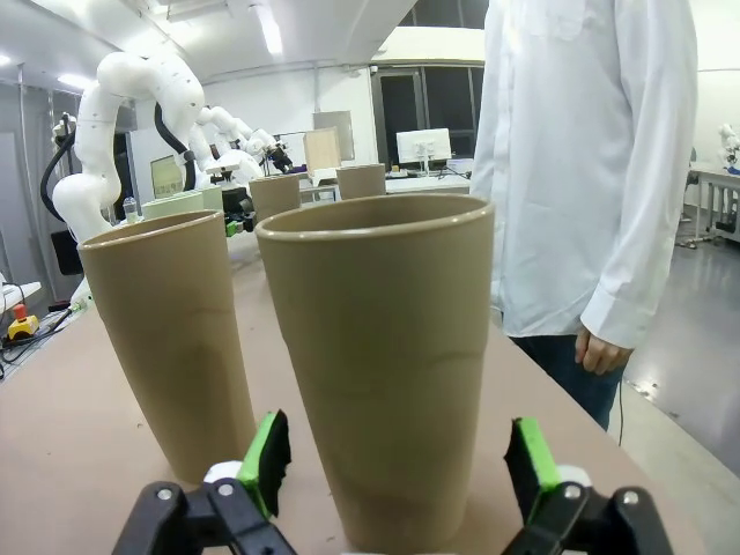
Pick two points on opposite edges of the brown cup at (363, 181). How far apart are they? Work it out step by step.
Real size ≈ 7.7 cm
Opposite edges: (339, 184), (384, 179)
Size in pixels = √((384 - 339)² + (184 - 179)²) = 45 px
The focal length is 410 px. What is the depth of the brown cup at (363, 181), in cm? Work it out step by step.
Distance = focal length · real size / size in pixels = 410 · 7.7 / 45 = 70.2 cm
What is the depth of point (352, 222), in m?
0.19
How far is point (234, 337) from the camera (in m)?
0.23
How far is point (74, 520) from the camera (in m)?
0.19
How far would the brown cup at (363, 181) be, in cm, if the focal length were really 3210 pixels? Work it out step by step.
Distance = focal length · real size / size in pixels = 3210 · 7.7 / 45 = 549.3 cm
